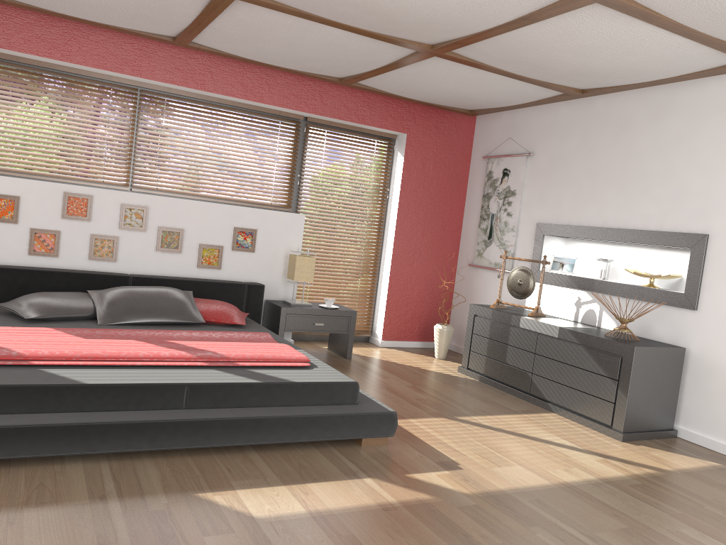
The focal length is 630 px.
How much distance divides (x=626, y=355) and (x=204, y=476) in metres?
2.71

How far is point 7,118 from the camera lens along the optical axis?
4763 mm

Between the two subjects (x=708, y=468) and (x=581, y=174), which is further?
(x=581, y=174)

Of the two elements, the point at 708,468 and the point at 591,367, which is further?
the point at 591,367

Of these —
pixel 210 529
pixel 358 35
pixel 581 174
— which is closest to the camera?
pixel 210 529

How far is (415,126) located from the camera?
6.14 m

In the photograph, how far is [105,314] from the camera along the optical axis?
4161mm

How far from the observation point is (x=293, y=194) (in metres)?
5.86

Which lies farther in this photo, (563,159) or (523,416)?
(563,159)

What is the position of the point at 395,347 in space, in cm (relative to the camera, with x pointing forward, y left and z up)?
(630, -32, -75)

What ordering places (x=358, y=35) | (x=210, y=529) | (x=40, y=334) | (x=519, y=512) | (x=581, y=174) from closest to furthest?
(x=210, y=529)
(x=519, y=512)
(x=40, y=334)
(x=358, y=35)
(x=581, y=174)

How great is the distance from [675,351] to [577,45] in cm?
206

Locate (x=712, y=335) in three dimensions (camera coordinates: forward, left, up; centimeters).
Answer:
(409, -227, -41)

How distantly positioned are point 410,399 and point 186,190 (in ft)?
8.77

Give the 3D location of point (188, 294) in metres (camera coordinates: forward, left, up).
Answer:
(4.69, 1.30, -0.16)

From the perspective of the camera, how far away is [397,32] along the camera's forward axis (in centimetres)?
391

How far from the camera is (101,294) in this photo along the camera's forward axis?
169 inches

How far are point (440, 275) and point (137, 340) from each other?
3604mm

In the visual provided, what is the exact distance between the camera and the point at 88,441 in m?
2.64

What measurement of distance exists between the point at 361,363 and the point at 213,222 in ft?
5.64

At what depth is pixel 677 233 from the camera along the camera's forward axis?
4.34m

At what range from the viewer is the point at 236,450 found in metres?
3.03

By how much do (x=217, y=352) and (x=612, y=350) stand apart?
98.8 inches
